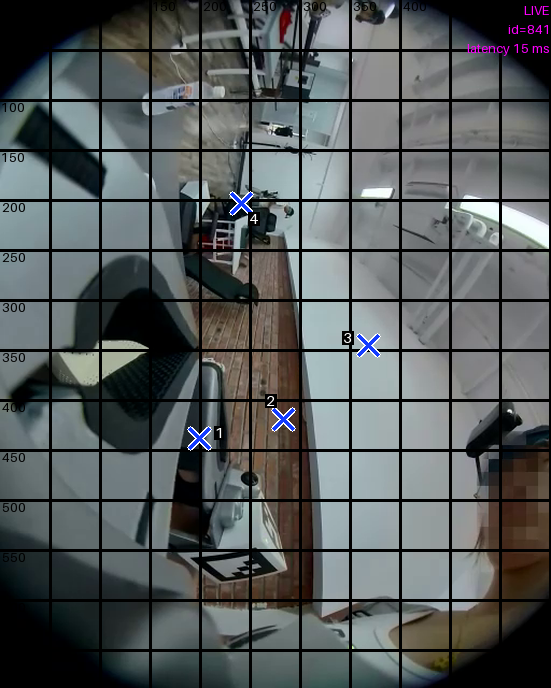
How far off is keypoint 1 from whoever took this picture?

10 centimeters.

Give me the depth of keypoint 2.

81 centimeters.

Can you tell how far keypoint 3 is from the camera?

116 centimeters.

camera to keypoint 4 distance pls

216 centimeters.

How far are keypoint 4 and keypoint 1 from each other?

320 centimeters.

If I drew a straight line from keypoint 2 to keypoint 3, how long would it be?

85 centimeters.

